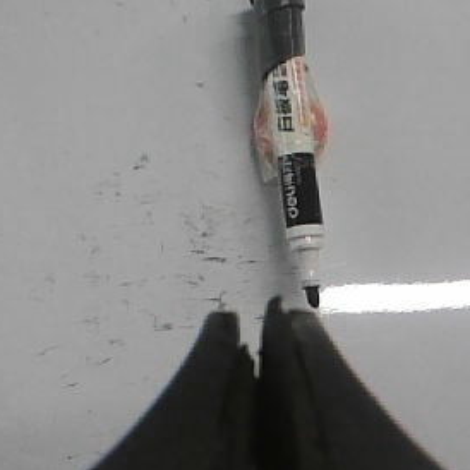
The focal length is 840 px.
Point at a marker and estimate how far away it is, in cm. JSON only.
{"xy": [289, 131], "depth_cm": 32.2}
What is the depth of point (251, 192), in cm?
34.3
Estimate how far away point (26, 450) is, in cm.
32.2
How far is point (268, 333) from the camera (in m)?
0.118
